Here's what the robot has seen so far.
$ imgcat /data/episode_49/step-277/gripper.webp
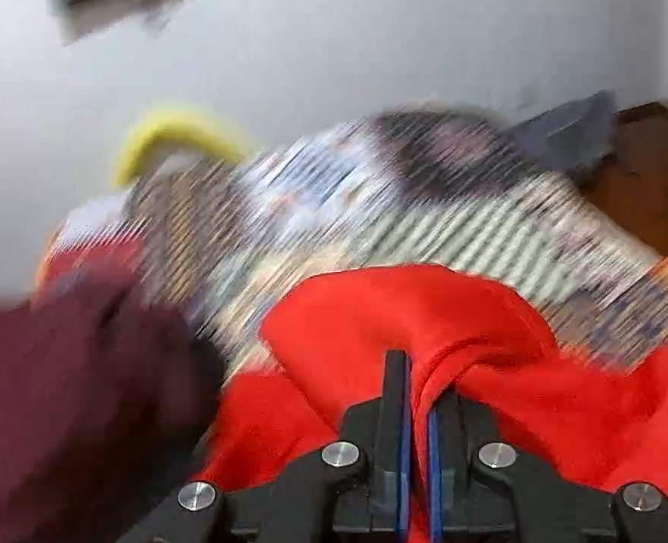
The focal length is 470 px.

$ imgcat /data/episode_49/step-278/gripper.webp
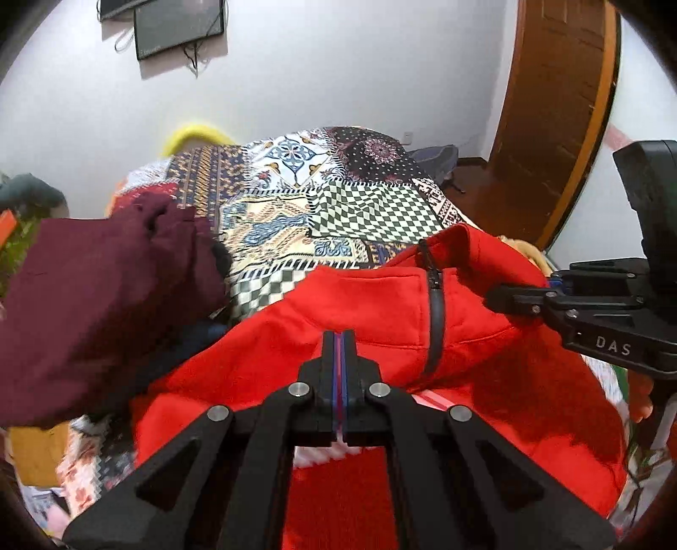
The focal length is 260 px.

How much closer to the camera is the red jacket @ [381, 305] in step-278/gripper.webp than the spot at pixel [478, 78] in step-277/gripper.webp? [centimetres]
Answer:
122.9 cm
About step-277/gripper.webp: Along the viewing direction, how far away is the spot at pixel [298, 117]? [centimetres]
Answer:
131.5 cm
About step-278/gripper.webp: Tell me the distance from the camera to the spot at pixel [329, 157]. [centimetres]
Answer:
52.3 cm
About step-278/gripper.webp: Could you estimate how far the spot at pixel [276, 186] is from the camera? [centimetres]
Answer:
45.4 cm
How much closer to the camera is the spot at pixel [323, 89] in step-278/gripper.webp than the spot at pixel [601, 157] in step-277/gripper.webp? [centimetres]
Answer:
28.6 cm
